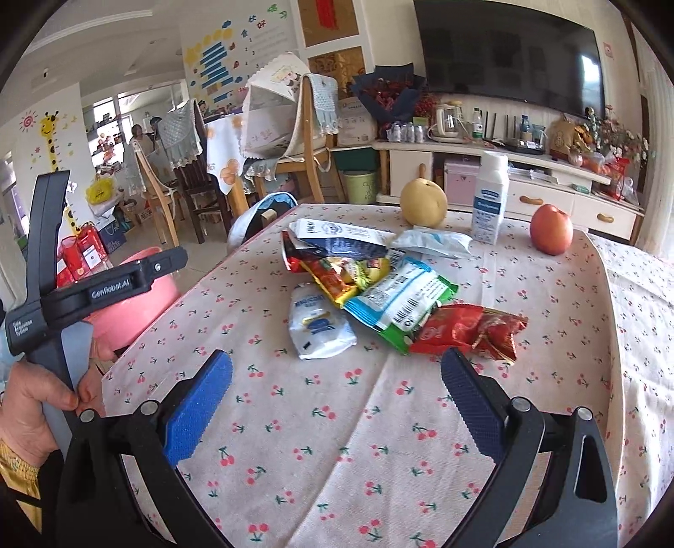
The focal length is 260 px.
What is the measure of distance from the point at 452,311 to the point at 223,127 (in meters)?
1.453

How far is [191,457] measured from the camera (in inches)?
5.89

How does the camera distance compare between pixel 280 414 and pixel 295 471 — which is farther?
pixel 280 414

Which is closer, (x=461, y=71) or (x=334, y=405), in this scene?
(x=334, y=405)

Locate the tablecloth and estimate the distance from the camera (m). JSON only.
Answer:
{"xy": [337, 421], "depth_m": 0.176}

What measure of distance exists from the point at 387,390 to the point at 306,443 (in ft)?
0.253

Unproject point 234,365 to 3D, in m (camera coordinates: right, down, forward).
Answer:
(-0.103, 0.085, 0.231)

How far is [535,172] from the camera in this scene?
1024 millimetres

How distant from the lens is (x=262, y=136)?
1317 mm

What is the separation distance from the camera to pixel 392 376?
0.203 m

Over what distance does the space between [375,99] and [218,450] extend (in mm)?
1575

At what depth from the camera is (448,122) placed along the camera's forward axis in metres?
1.137

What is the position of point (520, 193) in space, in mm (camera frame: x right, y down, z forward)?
(975, -458, 1085)

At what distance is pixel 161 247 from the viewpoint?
1.851m

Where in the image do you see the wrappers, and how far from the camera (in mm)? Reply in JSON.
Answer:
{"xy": [379, 291], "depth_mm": 249}

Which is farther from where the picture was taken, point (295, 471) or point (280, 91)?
point (280, 91)

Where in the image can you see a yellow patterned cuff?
(17, 480)

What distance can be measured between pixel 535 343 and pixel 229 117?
5.086 ft

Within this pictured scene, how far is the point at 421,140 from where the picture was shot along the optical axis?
1216 mm

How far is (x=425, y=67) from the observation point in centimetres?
109.9
